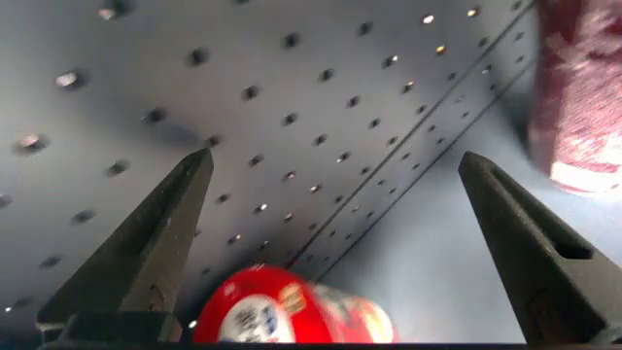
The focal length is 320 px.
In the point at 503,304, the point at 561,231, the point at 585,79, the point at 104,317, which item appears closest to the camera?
the point at 104,317

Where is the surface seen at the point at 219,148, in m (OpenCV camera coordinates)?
(-0.043, -0.014, 0.148)

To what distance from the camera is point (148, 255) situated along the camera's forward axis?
7.7 centimetres

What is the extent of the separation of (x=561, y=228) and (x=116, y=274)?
4.44 inches

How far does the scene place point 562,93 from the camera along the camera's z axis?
0.498 ft

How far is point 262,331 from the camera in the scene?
0.160 metres

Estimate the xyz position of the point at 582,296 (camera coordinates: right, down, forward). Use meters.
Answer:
(0.059, 0.025, 0.068)

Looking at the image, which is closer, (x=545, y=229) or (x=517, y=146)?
(x=545, y=229)

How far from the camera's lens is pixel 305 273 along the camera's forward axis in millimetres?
250

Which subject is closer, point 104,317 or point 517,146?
point 104,317

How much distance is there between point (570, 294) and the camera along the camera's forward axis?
0.071 m

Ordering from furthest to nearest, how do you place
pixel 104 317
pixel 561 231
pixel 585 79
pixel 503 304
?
pixel 503 304 → pixel 585 79 → pixel 561 231 → pixel 104 317

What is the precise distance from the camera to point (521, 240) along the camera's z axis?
0.287 ft

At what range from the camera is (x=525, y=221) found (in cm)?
8.7

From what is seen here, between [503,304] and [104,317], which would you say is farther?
[503,304]

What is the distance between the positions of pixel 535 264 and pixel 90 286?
4.22 inches

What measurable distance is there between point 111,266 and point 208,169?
0.054 metres

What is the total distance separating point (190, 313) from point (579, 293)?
0.205 meters

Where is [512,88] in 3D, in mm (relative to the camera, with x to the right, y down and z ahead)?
(148, -67, 232)

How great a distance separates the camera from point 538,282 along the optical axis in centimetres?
8.1

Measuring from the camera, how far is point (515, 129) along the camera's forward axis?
0.226 m

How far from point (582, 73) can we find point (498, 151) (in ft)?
0.323

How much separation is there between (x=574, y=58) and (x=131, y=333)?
177 mm
